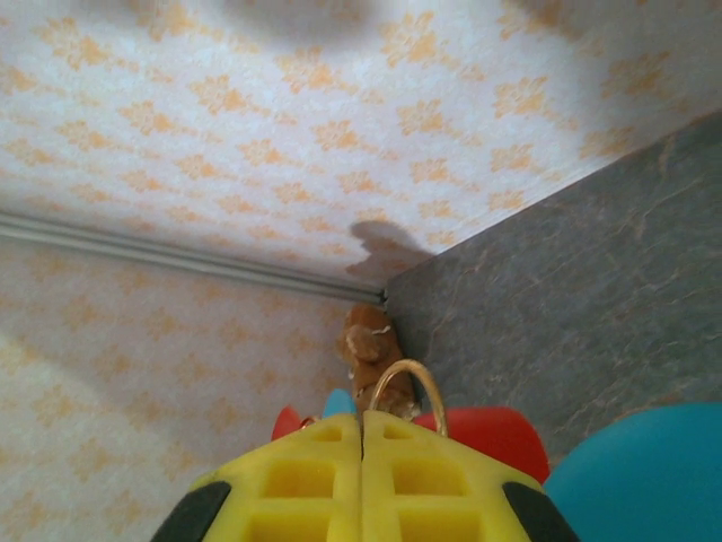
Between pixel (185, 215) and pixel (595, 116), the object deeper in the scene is pixel (185, 215).
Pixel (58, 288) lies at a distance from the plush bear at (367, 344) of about 0.499 meters.
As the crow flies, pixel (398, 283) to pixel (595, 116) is 0.491 meters.
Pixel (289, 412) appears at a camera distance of 0.268 meters.
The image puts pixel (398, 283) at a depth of 0.856 meters.
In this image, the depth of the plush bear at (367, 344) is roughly 0.693 meters.
